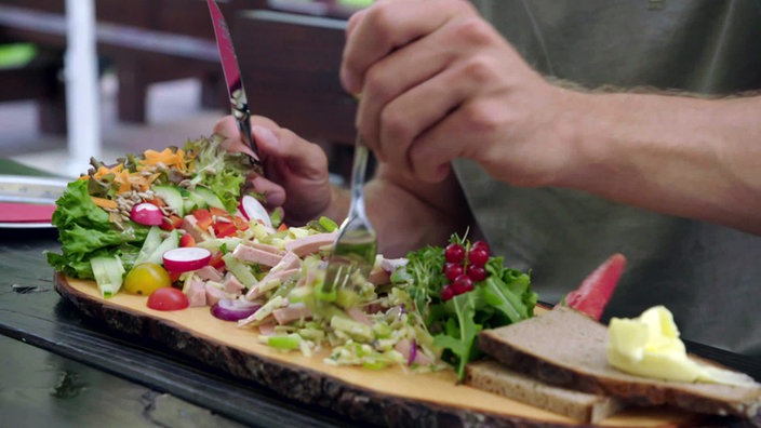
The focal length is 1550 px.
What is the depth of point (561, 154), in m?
1.108
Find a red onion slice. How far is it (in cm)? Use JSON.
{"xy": [234, 309], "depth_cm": 108.5}
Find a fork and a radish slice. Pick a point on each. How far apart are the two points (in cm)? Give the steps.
Fork: pixel (352, 235), depth ≈ 103.2 cm
Radish slice: pixel (186, 258), depth ≈ 113.7 cm
Offset across the image ≈ 12.6 cm
Depth offset = 113.7 - 103.2 = 10.5 cm
Distance = sqrt(offset across the image^2 + depth offset^2) = sqrt(12.6^2 + 10.5^2) = 16.4 cm
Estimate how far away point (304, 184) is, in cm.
139.8
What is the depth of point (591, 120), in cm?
112.8
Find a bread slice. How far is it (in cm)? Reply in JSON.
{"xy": [539, 392], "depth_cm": 95.4}
